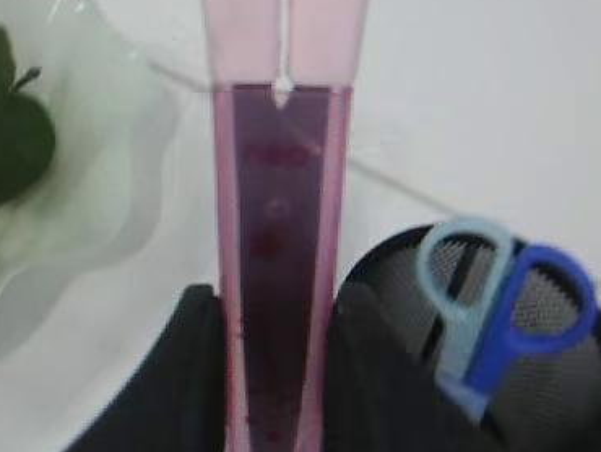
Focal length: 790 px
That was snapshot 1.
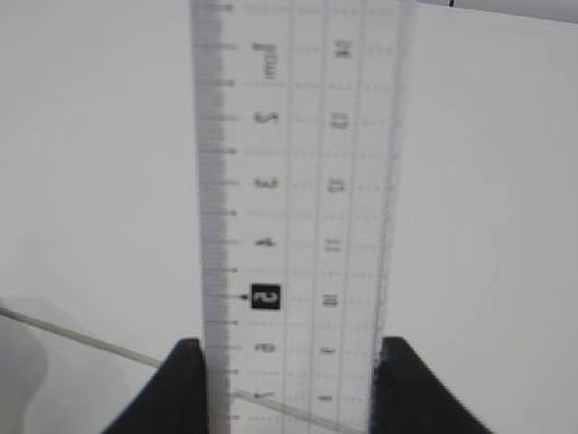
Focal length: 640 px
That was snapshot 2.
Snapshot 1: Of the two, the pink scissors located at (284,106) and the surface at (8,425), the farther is the surface at (8,425).
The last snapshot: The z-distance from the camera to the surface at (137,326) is 347 mm.
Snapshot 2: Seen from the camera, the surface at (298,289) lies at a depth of 103 mm.
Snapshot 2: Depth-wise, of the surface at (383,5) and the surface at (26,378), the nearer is the surface at (383,5).
